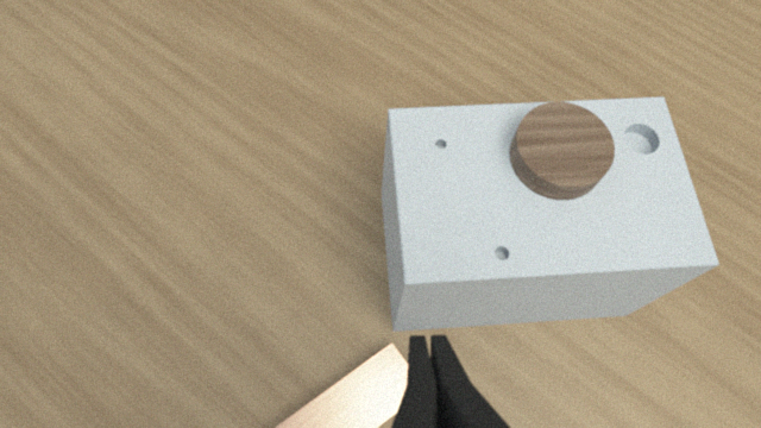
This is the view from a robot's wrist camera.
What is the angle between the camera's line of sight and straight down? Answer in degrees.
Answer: 24°.
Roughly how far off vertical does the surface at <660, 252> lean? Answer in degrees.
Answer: 90°.
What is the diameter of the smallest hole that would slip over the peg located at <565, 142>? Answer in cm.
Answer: 3 centimeters.
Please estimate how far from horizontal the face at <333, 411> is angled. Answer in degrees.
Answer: 0°.
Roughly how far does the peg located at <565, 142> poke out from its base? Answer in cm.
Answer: 1 centimeter.
